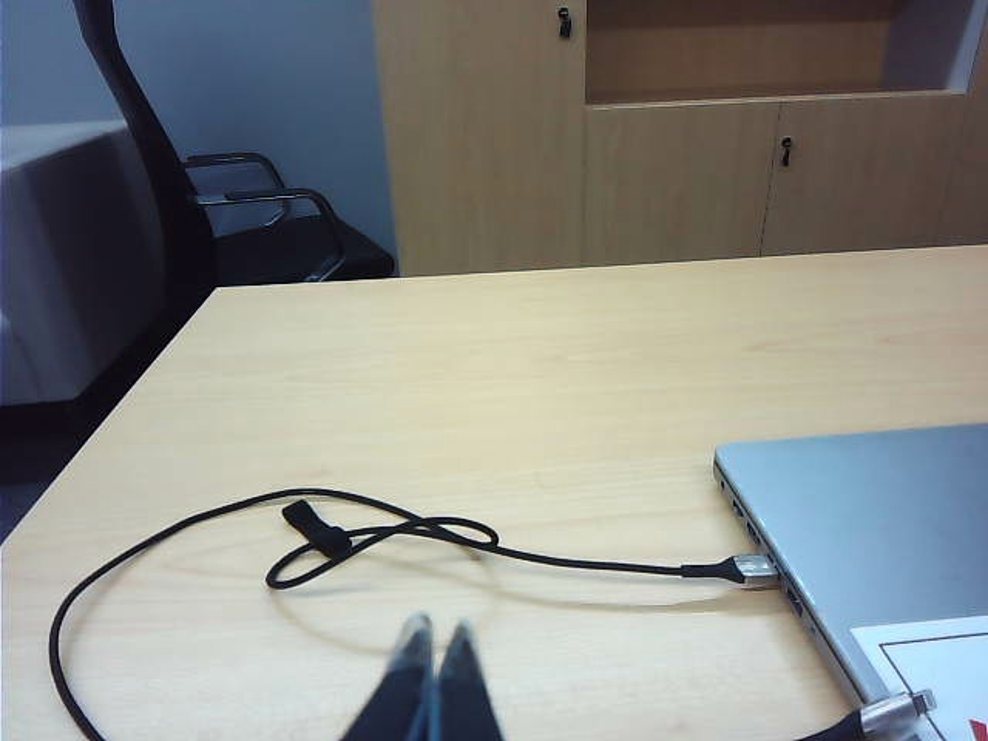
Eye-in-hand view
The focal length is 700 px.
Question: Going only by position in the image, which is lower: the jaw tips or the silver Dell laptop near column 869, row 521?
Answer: The jaw tips

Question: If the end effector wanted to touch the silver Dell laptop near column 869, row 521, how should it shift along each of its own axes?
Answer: 17.6 cm right; 14.0 cm down; 19.0 cm forward

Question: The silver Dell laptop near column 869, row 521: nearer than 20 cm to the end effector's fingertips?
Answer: No

